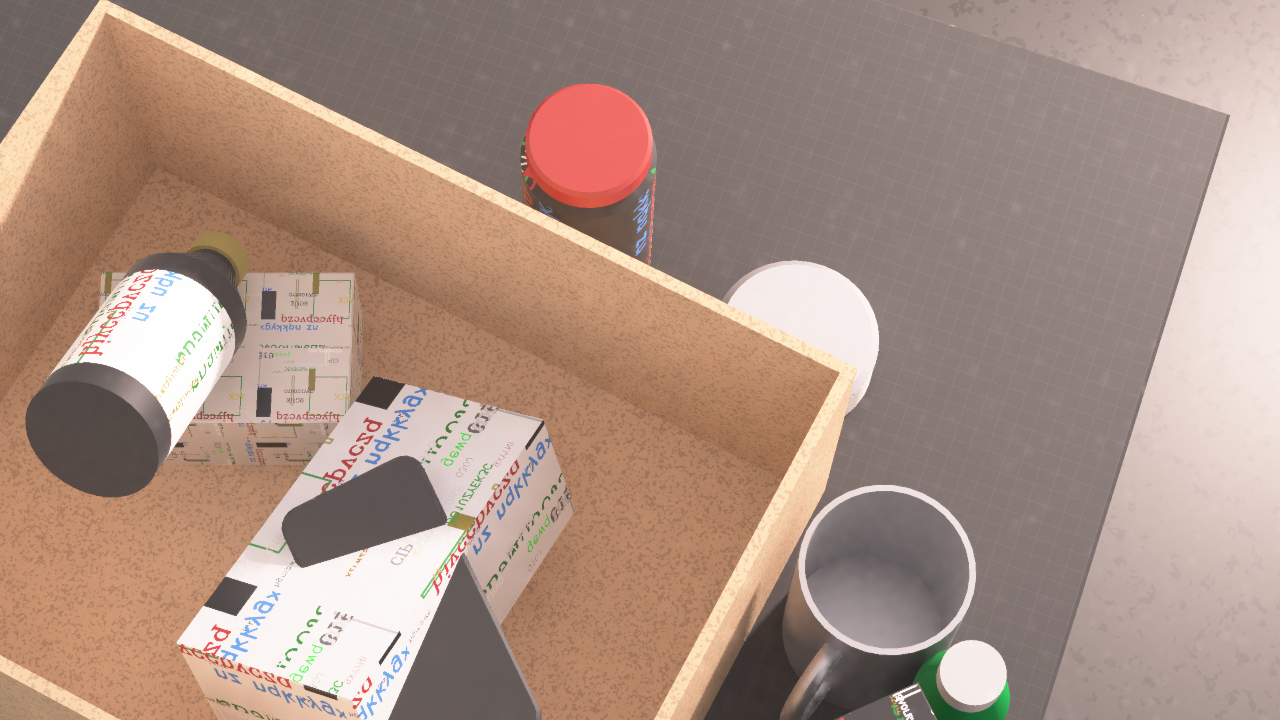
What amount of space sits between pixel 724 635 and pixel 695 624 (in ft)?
0.423

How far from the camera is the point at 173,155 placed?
1.380 metres

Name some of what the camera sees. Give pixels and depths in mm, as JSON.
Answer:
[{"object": "mug", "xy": [873, 596], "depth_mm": 1327}, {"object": "box", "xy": [387, 591], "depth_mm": 1198}]

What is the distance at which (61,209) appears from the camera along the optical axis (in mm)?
1313

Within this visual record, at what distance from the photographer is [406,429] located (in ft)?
4.159

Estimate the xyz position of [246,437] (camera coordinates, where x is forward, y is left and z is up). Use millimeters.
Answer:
(1309, 195, -38)

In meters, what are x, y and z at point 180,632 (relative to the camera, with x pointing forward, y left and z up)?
(1.314, 0.228, -0.135)

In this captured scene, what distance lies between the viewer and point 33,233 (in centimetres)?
129.5

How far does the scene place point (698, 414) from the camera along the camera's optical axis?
1.329 meters

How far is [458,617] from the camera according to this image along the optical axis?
1.202 metres

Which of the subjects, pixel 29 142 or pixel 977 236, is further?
pixel 977 236

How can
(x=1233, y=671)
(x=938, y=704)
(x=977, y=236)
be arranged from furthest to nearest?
(x=1233, y=671) > (x=977, y=236) > (x=938, y=704)

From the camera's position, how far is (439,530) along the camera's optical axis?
121.7 centimetres

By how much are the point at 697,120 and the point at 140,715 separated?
431mm

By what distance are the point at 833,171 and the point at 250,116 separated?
0.325m

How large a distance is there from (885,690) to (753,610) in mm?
74

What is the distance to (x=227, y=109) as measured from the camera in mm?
1284

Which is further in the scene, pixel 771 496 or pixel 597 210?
pixel 771 496
